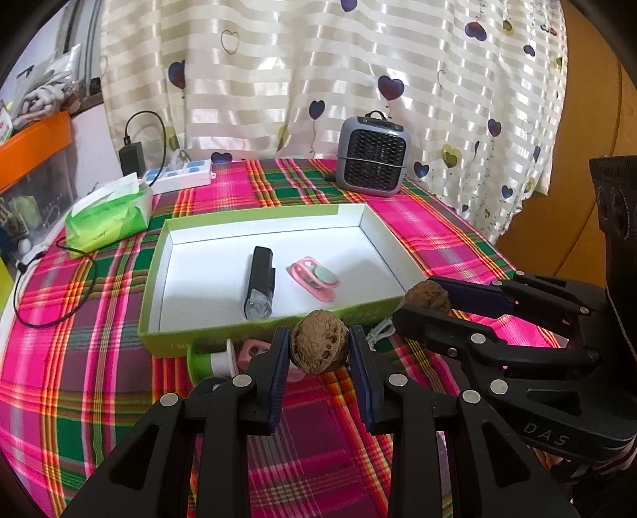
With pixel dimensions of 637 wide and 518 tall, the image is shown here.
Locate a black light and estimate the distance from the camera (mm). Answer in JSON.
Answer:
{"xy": [260, 283], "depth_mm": 193}

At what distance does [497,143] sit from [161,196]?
3.233 feet

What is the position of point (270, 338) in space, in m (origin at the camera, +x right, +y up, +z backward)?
(-0.034, -0.050, -0.171)

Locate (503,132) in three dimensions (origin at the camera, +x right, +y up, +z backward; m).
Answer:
(0.635, 0.472, -0.557)

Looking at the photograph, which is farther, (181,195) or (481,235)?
(481,235)

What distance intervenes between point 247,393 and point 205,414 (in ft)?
0.05

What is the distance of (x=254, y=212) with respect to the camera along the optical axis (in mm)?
259

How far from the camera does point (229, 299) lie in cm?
20.7

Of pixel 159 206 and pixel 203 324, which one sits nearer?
pixel 203 324

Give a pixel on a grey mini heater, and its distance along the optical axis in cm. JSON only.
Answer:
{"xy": [373, 157], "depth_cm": 36.0}

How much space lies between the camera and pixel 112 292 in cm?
18.9

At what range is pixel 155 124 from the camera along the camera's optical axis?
33.4 centimetres

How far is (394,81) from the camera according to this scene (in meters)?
0.42

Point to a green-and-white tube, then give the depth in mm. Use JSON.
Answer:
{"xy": [209, 363], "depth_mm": 139}

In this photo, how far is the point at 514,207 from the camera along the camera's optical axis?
0.69 metres

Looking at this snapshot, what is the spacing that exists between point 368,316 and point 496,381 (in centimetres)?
13.2

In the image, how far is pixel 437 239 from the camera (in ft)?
1.09

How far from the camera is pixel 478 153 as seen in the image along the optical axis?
2.100 feet

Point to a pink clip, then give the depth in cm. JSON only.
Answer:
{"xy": [315, 277], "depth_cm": 21.4}

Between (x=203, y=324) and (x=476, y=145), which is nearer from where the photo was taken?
(x=203, y=324)

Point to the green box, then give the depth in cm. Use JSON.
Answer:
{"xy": [247, 333], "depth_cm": 15.9}

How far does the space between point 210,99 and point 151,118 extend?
125 mm

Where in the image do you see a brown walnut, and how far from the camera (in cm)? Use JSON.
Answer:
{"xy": [320, 341], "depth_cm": 10.4}
